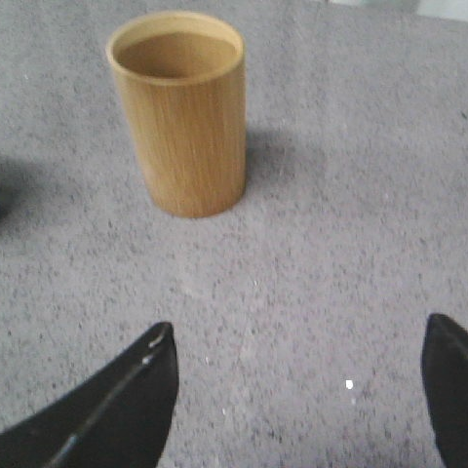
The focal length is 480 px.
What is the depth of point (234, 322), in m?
0.32
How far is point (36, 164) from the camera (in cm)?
39.6
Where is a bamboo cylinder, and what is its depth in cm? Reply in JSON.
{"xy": [176, 62], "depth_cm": 33.1}
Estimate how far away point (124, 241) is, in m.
0.36
